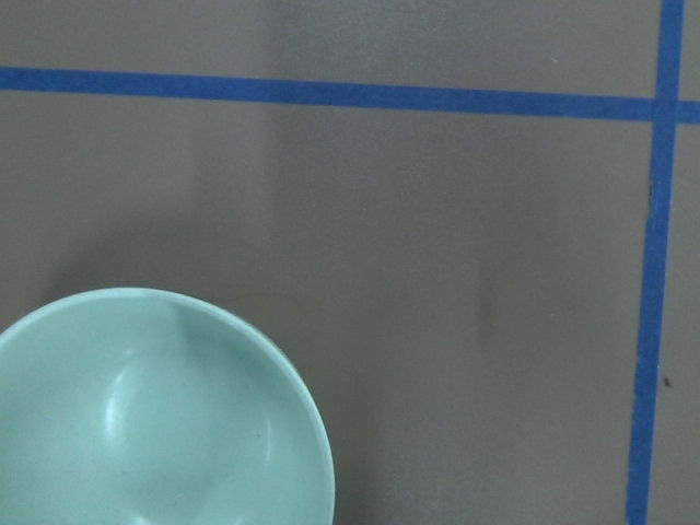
- What's the depth to the point at column 175, row 253 in mm? A rough figure will do.
- 225 mm.
- I want to know how far the point at column 462, row 420 is from the camera. In mm, please. A rough figure will do.
- 226 mm.
- does the point at column 245, row 303 exceed 110 mm in distance from the camera
Answer yes or no.
- Yes.
- How far away does the point at column 143, row 440 sit from the point where this was shot in mm? A rough figure will do.
- 219 mm.
- please estimate depth for the point at column 354, row 135
In mm, please. A rough figure will do.
- 222 mm.
- Less than 300 mm between the lens and the point at column 591, row 429? Answer yes or no.
- Yes.
- Let me check the distance from the point at column 143, row 440 to the point at column 591, row 429. In mm, please. A rough figure will do.
- 198 mm.
- What's the range from the camera to the point at column 65, row 155 in mm? A rough figure will do.
- 224 mm.
